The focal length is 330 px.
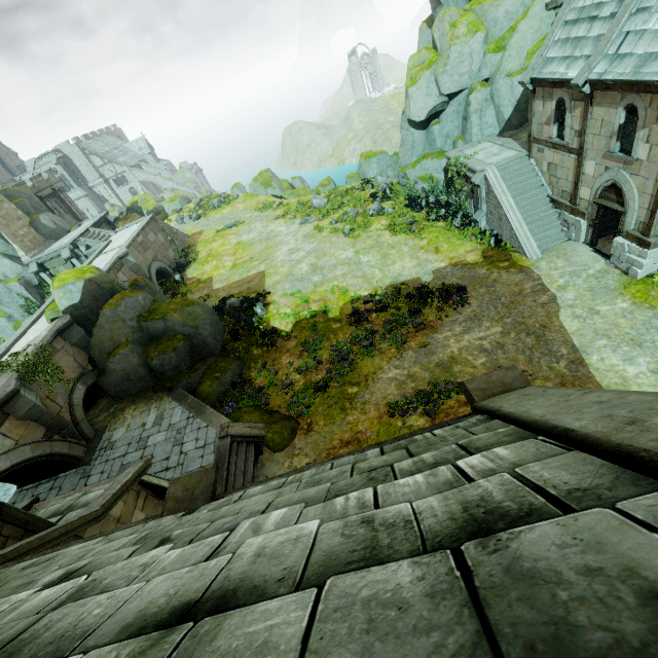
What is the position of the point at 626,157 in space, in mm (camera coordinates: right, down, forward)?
(12213, -7024, 13500)

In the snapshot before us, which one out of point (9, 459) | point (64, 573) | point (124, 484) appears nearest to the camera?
point (64, 573)

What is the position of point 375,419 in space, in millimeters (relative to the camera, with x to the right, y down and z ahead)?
(1991, 3872, 14000)

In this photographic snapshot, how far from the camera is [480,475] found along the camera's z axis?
2393 millimetres

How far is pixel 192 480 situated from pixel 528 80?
22495mm

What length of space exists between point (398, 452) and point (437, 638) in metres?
2.89

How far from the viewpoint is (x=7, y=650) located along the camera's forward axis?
2.19 meters

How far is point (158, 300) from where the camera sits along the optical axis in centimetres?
2042

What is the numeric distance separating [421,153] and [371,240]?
9801mm

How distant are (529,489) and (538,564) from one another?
0.72m

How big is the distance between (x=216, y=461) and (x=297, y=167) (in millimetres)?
74559

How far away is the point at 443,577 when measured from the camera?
140cm

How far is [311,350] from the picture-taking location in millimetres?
18812

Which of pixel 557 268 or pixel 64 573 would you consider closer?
pixel 64 573

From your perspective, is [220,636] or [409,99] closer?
[220,636]

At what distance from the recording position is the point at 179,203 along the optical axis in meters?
46.4

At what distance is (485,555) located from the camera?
1446mm

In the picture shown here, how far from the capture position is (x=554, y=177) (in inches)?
709

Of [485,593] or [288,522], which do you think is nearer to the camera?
[485,593]

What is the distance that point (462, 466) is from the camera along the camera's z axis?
271 cm

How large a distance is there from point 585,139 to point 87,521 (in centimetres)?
2307

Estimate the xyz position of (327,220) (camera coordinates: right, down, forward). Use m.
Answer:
(-0.14, -9.55, 28.95)

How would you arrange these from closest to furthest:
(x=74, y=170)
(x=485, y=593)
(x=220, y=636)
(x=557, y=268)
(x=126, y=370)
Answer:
(x=485, y=593)
(x=220, y=636)
(x=557, y=268)
(x=126, y=370)
(x=74, y=170)
